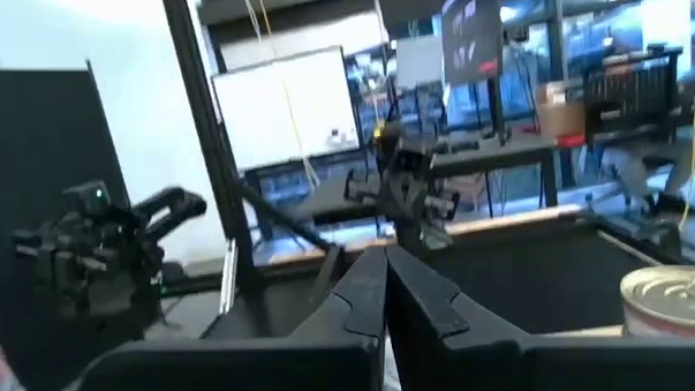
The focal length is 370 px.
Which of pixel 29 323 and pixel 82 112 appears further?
pixel 82 112

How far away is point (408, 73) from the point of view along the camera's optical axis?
3152 millimetres

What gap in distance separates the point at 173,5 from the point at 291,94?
8.115ft

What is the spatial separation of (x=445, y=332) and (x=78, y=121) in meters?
2.89

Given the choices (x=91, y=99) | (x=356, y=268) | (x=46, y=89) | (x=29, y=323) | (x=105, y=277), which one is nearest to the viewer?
(x=356, y=268)

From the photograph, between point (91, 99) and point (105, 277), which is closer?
point (105, 277)

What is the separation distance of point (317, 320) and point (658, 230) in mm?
819

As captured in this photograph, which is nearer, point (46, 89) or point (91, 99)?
point (46, 89)

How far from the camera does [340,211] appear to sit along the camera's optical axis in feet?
3.93

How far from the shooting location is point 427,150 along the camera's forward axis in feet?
1.96

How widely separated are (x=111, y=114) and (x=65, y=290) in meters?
2.25

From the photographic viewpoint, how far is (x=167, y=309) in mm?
805

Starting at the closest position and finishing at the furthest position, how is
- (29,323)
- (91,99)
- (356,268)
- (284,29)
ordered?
(356,268)
(29,323)
(91,99)
(284,29)

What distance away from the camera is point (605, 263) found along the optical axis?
0.60 m

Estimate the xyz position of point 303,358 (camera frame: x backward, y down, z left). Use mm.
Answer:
(-35, 15, 4)

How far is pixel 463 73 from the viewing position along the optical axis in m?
1.27

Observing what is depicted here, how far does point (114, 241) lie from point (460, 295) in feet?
3.15

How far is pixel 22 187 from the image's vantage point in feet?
6.12

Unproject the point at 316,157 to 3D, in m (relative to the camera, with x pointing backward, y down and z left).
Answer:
(-3.177, -0.321, 0.262)

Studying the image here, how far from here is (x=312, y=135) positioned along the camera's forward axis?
3163 mm

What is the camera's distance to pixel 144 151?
2.73 m

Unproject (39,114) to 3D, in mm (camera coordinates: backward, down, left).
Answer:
(-2076, -448, 1710)

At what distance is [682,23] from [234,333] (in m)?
3.93
